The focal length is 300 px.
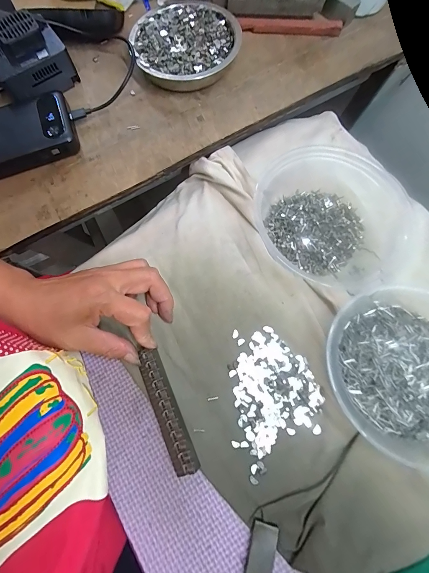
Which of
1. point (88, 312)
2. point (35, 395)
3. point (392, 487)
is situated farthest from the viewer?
point (392, 487)

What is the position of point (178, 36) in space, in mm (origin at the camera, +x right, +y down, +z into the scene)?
(-40, -280, 285)

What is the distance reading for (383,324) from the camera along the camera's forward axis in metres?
0.280

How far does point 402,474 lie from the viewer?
0.859 feet

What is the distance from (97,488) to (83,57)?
0.435m

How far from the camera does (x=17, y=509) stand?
0.662 feet

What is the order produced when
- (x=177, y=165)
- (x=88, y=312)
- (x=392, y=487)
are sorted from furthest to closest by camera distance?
(x=177, y=165) → (x=392, y=487) → (x=88, y=312)

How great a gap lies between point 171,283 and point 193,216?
0.247 feet

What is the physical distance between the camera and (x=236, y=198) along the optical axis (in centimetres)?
31.2

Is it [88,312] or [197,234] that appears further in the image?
[197,234]

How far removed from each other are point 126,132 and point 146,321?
0.202 meters

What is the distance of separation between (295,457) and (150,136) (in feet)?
1.049

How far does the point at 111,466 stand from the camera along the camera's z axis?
0.272m

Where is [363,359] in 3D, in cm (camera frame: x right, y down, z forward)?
(11.8, 5.2, 27.7)

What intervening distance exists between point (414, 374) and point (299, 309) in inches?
3.72

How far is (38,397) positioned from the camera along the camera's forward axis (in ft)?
0.686

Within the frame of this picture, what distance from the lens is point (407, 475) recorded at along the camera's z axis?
261mm

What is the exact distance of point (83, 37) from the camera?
298 mm

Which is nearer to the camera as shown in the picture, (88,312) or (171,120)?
(88,312)

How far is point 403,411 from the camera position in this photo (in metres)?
0.268

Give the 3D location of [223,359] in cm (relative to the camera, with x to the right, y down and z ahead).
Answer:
(0.4, 5.8, 29.0)

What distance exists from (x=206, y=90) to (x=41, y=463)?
36.3cm
